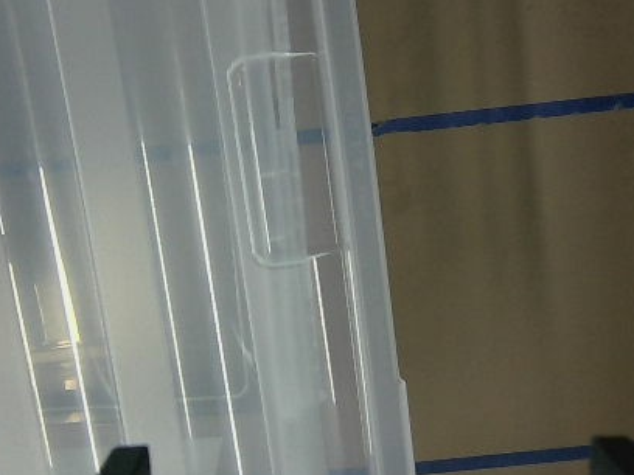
Tell me the distance from the camera to the point at (575, 438).
Options: 0.507 meters | 0.055 meters | 0.242 meters | 0.115 meters

0.507 meters

The point at (617, 182) is how far from the camera?
Options: 1.003 meters | 0.222 meters | 0.471 meters | 0.104 meters

0.471 meters

Distance from the point at (563, 187) to the point at (617, 182)?
Options: 0.035 meters | 0.070 meters

0.035 meters

Let me know the depth of the point at (418, 404).
Options: 0.503 meters | 0.055 meters | 0.241 meters | 0.115 meters

0.503 meters

